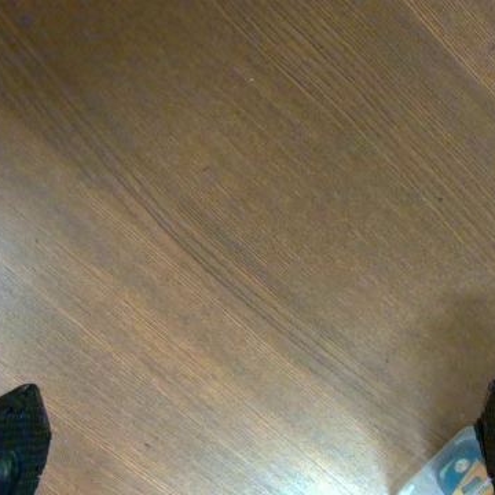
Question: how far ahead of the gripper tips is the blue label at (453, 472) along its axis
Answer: 18.9 centimetres ahead.

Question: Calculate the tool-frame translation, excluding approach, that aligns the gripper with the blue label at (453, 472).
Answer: Shift 16.1 centimetres to the right and 27.1 centimetres down.

